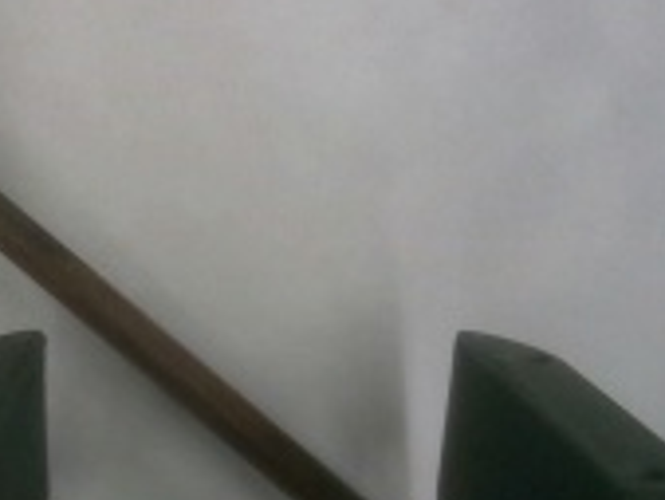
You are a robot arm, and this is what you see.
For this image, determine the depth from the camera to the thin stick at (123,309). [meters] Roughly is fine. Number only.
0.11

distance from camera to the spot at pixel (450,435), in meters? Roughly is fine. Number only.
0.09

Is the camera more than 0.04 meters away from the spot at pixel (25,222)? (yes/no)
Yes

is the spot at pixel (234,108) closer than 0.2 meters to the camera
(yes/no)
Yes

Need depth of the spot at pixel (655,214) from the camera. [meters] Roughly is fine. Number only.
0.13

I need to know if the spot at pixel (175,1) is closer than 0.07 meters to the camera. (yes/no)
No

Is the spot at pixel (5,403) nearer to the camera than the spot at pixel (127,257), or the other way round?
spot at pixel (5,403)

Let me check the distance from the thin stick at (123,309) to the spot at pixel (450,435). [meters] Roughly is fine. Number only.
0.05

